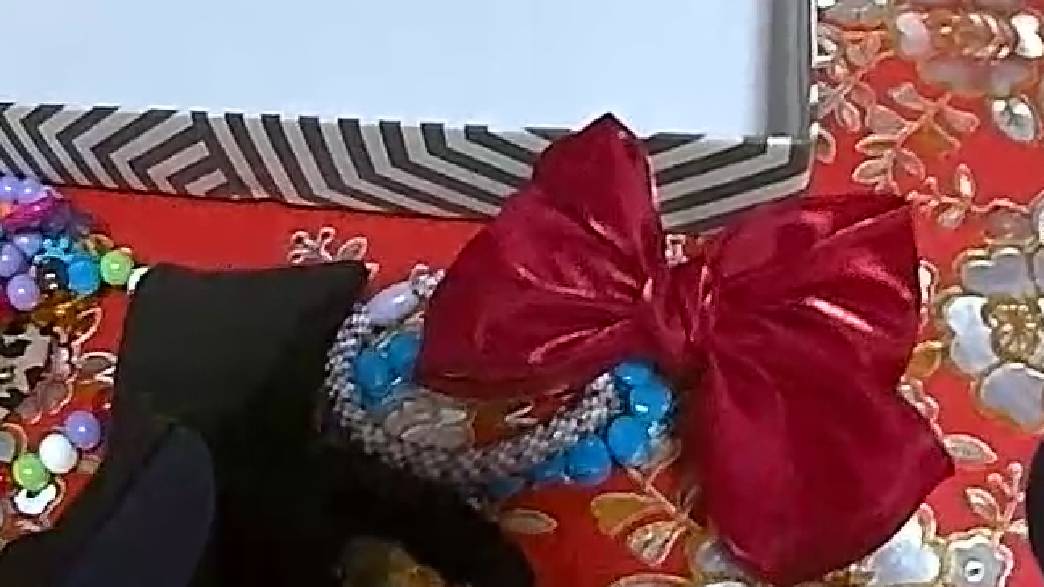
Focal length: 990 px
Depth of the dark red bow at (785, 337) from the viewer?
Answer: 19.1 centimeters
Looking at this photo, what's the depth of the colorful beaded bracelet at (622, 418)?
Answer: 19.9 centimeters
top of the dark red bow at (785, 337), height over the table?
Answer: 4.0 centimeters
